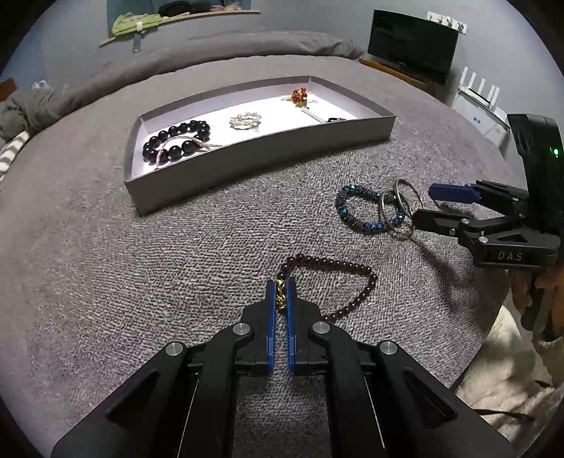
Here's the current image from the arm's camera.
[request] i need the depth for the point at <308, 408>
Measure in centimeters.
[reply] Approx. 9.5 centimeters
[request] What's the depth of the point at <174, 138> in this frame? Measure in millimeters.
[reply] Approx. 228 millimeters
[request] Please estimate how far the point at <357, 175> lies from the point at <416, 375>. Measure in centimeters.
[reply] Approx. 16.7 centimeters
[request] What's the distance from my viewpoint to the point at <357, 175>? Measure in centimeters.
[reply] Approx. 18.1 centimeters
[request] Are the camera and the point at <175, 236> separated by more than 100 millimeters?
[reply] Yes
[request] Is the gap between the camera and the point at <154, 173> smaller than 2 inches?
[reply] No
